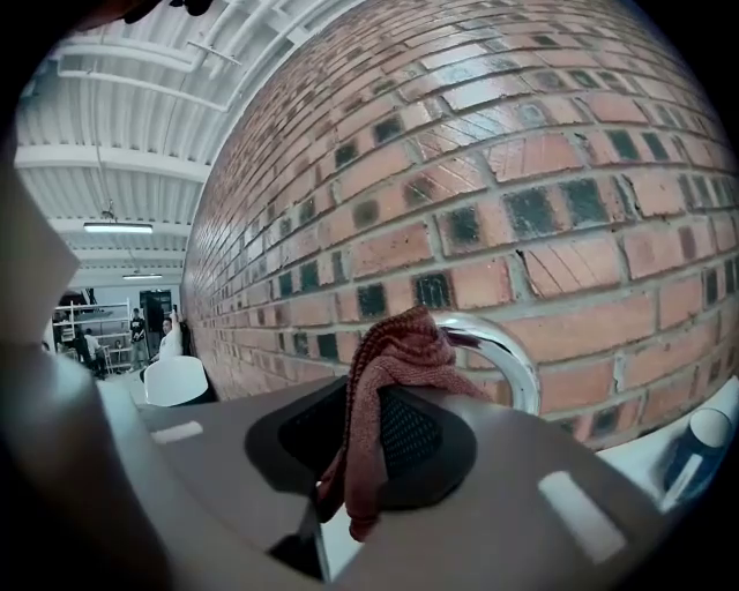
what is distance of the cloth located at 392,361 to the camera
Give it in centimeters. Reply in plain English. From where the picture was taken, the cloth located at 392,361 is about 9.4 centimeters away.
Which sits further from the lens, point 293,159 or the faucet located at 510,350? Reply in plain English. Comparing the faucet located at 510,350 with point 293,159, the object at greater depth is point 293,159.
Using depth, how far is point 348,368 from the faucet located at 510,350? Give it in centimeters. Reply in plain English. Point 348,368 and the faucet located at 510,350 sit about 22.4 centimeters from each other.
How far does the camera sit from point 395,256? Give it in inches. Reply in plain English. The distance from the camera to point 395,256 is 8.1 inches.
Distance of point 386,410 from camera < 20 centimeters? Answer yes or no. yes
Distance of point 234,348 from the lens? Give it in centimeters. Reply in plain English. Point 234,348 sits 57.3 centimeters from the camera.
